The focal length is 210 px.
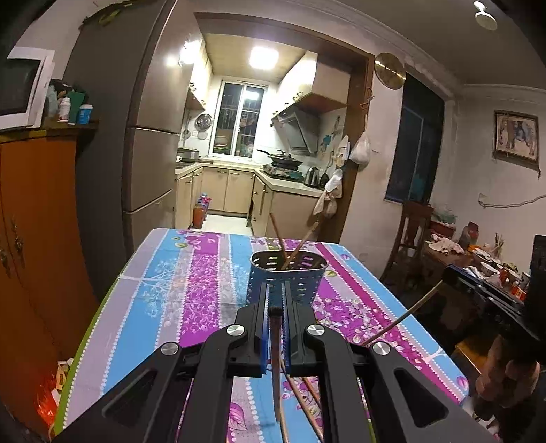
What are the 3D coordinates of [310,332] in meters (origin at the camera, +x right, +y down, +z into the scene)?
(0.015, 0.043, 0.075)

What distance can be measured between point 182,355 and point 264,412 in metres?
0.274

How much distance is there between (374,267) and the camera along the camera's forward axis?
198.7 centimetres

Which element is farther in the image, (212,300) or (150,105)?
(150,105)

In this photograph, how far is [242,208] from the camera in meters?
3.361

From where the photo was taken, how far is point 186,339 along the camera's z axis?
0.320m

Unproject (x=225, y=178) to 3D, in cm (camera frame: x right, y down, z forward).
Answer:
(-71.3, -65.0, 314.6)

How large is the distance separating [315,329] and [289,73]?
10.369ft

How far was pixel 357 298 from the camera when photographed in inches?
21.12

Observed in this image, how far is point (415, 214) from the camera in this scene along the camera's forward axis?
180.7 centimetres

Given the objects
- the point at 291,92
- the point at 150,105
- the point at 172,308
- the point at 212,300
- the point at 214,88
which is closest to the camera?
the point at 172,308

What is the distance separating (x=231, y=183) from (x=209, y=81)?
1.733m

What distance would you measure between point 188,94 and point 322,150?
5.543 ft

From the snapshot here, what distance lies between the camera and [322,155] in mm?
2225

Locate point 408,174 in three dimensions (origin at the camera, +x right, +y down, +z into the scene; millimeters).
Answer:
(1346, -486, 1804)

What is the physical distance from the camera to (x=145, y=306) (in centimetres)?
36.7

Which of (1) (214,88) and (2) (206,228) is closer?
(2) (206,228)

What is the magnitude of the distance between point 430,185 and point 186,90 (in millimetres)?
2545

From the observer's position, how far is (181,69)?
2.845ft

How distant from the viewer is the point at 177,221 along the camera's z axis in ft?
6.030

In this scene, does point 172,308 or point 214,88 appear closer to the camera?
point 172,308

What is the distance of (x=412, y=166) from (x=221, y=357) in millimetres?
2329

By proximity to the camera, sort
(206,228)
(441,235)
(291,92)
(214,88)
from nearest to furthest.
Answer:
(441,235), (291,92), (206,228), (214,88)
